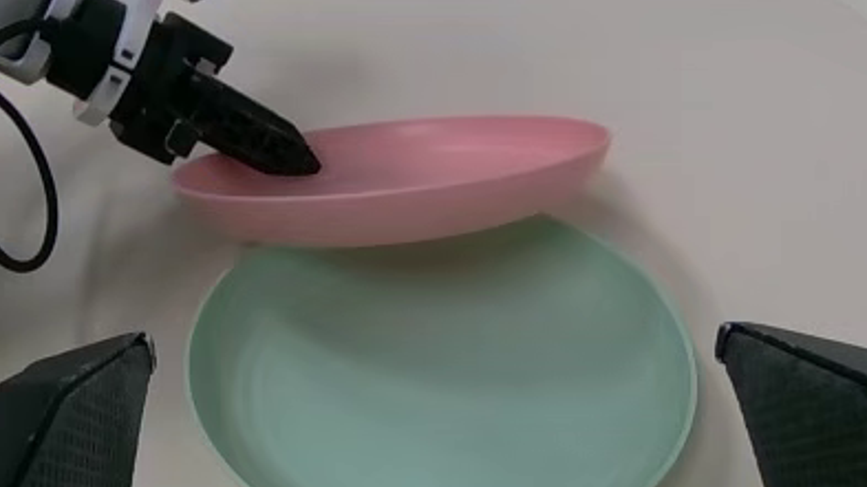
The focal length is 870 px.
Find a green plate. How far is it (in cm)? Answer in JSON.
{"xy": [457, 402], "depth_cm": 32.5}
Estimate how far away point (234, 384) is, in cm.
33.3
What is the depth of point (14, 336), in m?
0.36
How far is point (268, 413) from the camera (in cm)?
32.4
